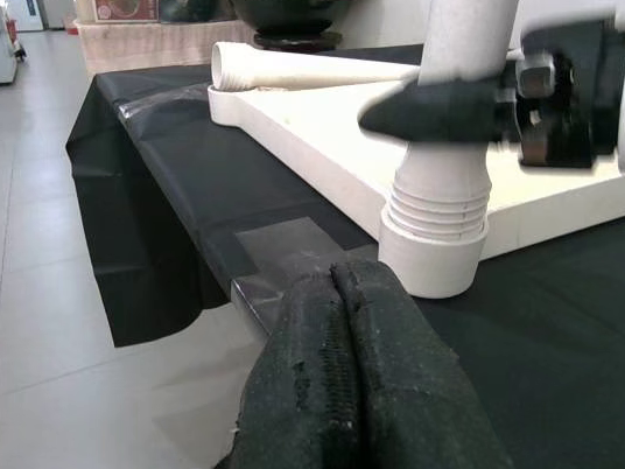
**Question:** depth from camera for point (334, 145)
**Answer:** 39.1 centimeters.

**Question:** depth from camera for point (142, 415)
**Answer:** 94.2 centimeters.

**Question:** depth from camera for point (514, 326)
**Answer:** 22.9 centimeters.

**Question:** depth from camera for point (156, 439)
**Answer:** 89.4 centimeters.

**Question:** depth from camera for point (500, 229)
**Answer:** 27.0 centimeters.

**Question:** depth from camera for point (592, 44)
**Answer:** 16.6 centimeters.

